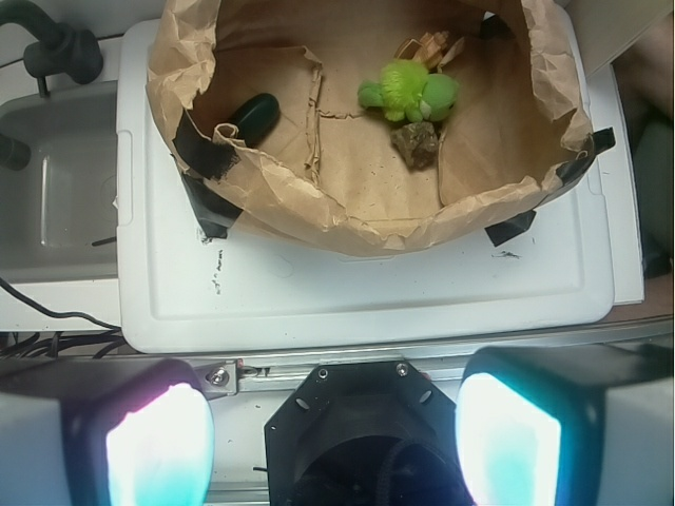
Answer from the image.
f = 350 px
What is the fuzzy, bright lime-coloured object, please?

A plush toy animal

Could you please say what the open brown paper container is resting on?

The brown paper container is resting on a white plastic surface that looks like a lid.

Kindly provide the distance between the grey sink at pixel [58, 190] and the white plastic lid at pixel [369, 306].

~0.320m

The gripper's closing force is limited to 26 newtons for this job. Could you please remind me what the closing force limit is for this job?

The closing force limit is 26 newtons.

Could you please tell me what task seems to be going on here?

Picking items from a paper bag

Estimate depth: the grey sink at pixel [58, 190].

~0.327m

